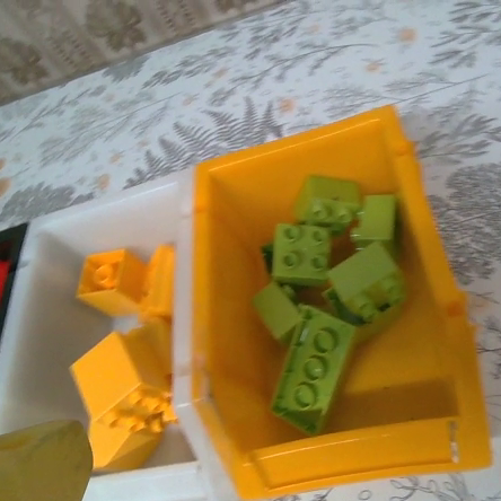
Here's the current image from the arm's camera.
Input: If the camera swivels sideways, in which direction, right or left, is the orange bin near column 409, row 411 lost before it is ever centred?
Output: Left
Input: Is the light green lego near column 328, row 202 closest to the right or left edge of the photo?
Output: Right
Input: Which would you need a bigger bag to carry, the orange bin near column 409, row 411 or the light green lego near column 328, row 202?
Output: The orange bin
